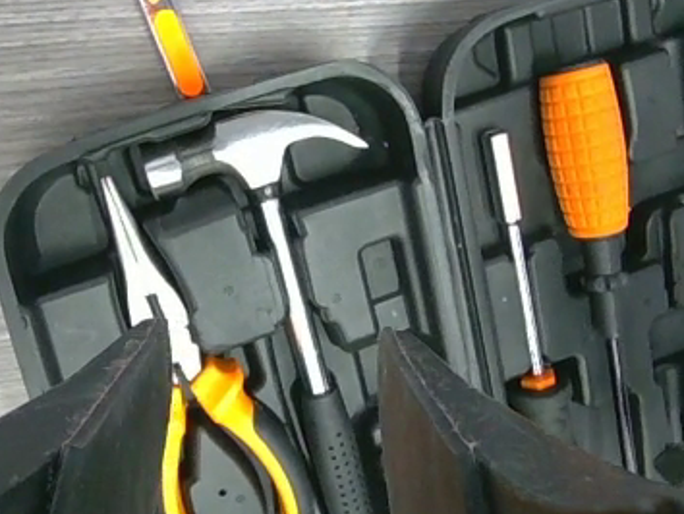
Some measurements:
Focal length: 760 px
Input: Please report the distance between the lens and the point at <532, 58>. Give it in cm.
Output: It's 28.3 cm away.
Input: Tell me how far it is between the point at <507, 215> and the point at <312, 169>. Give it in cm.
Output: About 7.5 cm, straight-line.
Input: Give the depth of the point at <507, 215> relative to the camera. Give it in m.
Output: 0.284 m.
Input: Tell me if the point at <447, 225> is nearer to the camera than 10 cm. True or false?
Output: false
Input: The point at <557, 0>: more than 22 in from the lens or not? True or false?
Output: false
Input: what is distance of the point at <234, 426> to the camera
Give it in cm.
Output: It's roughly 26.3 cm from the lens.
